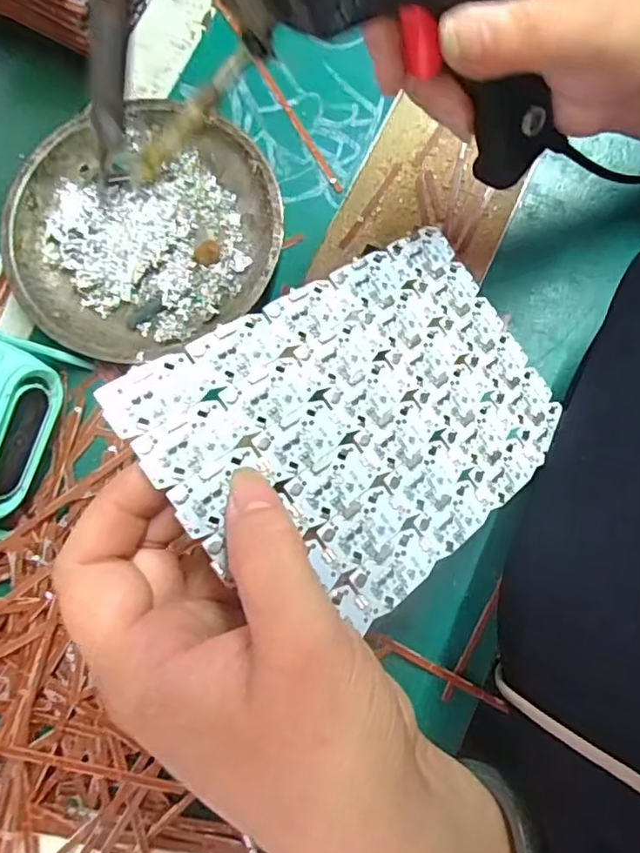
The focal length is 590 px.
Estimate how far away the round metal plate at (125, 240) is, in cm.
32.2
